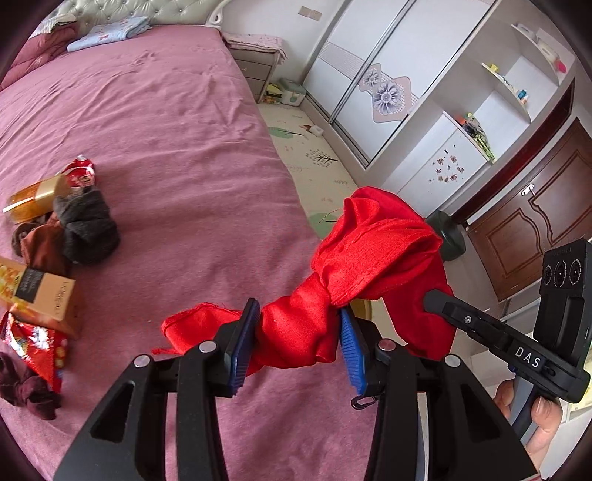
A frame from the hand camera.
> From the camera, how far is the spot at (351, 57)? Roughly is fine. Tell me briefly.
Depth: 118 cm.
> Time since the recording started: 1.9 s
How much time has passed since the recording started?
1.9 seconds
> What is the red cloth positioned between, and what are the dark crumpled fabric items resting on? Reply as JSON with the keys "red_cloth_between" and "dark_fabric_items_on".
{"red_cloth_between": "the two gripper jaws", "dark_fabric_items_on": "the bed"}
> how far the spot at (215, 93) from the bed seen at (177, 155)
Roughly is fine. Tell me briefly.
Approximately 24 cm.
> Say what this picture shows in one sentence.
A black gripper holds a red cloth over a bed with a pinkish-purple sheet in a bedroom, with packages and dark fabric items lying to the left.
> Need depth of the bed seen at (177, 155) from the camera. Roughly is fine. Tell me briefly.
The camera is 25 cm from the bed seen at (177, 155).
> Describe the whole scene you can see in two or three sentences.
Your black gripper is at a bed covered with a pinkish-purple sheet, with a shiny red cloth between its jaws. Colourful packages and dark crumpled fabric items lie on the left side of the bed. Beyond it are a white sliding-door wardrobe, corner shelves and a brown door, and a hand holds a black device marked DAS at the right.
